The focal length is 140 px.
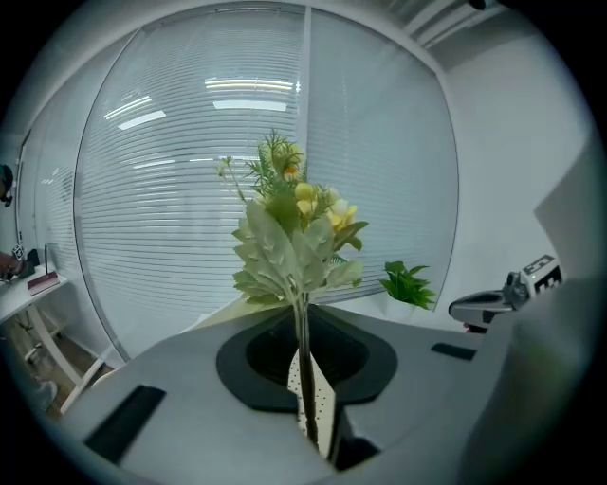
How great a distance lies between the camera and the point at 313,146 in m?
0.408

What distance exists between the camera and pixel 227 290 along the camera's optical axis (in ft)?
1.377

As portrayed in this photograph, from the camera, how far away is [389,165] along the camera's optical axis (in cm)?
48.7

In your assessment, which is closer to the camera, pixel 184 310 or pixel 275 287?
pixel 275 287

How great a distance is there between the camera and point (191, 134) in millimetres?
304

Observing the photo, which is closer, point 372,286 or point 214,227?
point 214,227

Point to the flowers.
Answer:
[294, 237]

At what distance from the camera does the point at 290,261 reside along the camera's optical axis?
0.098 metres

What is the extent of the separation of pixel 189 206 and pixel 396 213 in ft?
2.460

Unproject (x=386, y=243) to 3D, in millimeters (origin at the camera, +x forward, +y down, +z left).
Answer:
(545, 16, -346)

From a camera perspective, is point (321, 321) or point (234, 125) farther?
point (234, 125)

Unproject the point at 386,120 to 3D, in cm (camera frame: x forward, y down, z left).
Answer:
(44.9, -50.8, -35.3)

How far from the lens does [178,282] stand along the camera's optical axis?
1.226ft

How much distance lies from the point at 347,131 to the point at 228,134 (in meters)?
0.395

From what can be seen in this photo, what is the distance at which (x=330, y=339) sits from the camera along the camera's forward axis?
0.070 metres

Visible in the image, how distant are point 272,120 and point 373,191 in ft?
1.382

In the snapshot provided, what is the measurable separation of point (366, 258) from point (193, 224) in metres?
0.606

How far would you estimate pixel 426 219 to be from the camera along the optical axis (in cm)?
59.2
